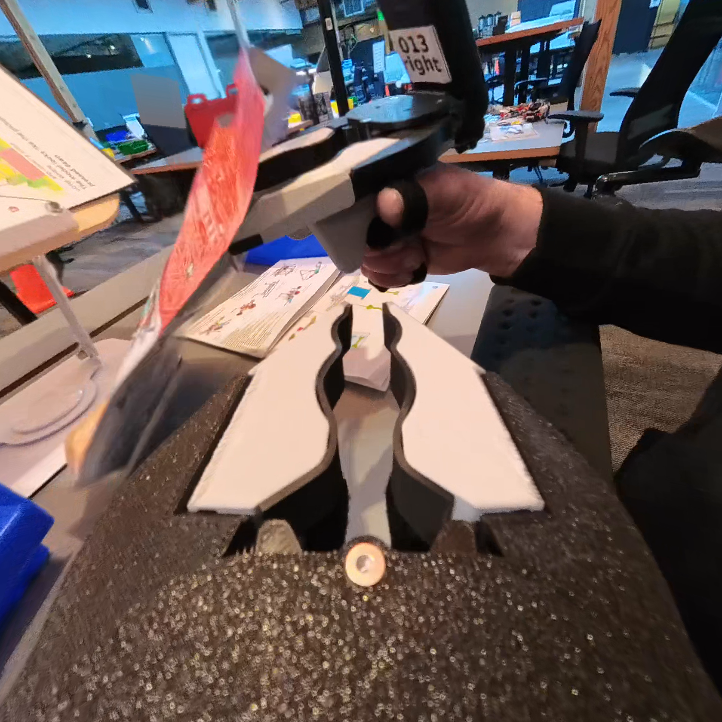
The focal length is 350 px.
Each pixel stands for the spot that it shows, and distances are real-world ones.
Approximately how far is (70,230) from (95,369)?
0.548 ft

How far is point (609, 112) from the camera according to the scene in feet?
11.85

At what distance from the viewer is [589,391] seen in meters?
0.24

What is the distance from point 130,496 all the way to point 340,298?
37.4 cm

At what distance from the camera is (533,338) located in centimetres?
29.6

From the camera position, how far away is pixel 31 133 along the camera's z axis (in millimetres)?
330

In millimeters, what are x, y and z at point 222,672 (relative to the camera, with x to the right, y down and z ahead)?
(-16, 37, 44)

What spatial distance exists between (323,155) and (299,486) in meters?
0.21

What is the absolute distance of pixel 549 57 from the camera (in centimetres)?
382.2

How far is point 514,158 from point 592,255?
1.46 metres

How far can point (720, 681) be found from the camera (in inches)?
6.23

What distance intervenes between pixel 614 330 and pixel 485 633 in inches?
67.53

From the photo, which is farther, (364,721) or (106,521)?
(106,521)

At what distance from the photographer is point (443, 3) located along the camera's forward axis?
0.16 metres

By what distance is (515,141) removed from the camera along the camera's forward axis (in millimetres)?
1413

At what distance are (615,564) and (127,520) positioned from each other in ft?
0.27

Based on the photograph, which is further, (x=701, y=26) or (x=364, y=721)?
(x=701, y=26)

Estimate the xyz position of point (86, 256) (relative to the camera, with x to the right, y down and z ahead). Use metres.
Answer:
(-2.823, -1.093, 3.624)

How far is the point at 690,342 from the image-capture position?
0.29m

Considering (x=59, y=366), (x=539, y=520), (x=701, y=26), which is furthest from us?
(x=701, y=26)

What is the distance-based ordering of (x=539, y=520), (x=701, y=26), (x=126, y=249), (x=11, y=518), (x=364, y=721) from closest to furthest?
1. (x=364, y=721)
2. (x=539, y=520)
3. (x=11, y=518)
4. (x=701, y=26)
5. (x=126, y=249)

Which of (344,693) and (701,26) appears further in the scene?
(701,26)

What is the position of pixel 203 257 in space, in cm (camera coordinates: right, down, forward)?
(-6.6, -4.4, 14.6)
